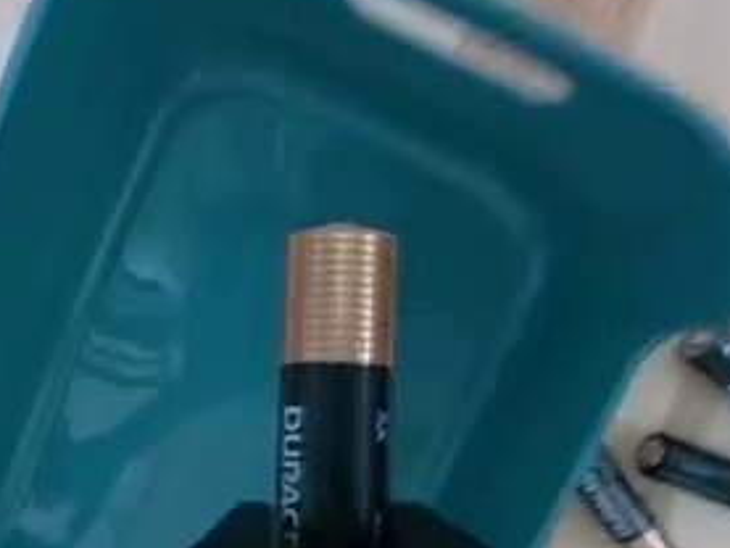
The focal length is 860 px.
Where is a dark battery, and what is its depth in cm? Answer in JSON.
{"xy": [338, 299], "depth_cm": 9.7}
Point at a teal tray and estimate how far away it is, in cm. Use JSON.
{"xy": [222, 114], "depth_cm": 22.8}
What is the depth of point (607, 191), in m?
0.20
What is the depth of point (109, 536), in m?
0.25
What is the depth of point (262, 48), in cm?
21.6
